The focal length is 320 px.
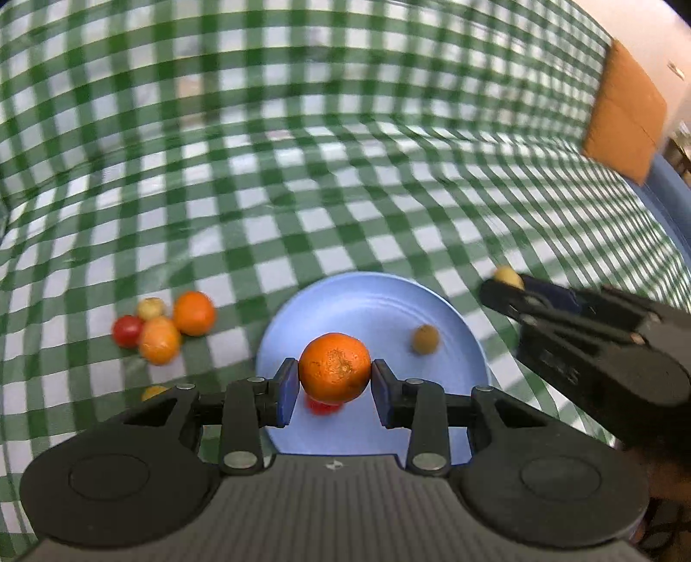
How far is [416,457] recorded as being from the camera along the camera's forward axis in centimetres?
6.0

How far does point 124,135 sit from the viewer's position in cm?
33.2

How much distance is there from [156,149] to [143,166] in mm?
35

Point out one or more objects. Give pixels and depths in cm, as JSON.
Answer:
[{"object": "blue plate", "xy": [454, 320], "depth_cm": 28.6}]

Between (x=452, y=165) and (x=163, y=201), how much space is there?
0.42 metres

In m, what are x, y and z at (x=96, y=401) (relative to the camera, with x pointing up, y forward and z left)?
(-0.098, 0.206, 0.208)

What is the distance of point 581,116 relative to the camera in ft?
2.04

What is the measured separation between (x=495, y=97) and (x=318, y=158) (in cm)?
41.9

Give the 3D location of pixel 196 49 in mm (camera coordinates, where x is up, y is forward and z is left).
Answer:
(307, 298, 181)

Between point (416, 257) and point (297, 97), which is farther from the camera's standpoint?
point (297, 97)

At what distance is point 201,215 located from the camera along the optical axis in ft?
1.07

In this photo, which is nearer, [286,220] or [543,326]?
[543,326]

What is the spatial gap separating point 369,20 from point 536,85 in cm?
43.3

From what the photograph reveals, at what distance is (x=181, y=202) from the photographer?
1.089 ft

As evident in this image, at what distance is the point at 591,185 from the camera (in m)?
0.59

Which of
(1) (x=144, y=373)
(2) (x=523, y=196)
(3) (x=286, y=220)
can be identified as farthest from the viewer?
(2) (x=523, y=196)

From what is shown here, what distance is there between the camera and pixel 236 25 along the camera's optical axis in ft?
0.97

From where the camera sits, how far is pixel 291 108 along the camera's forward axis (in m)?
0.43
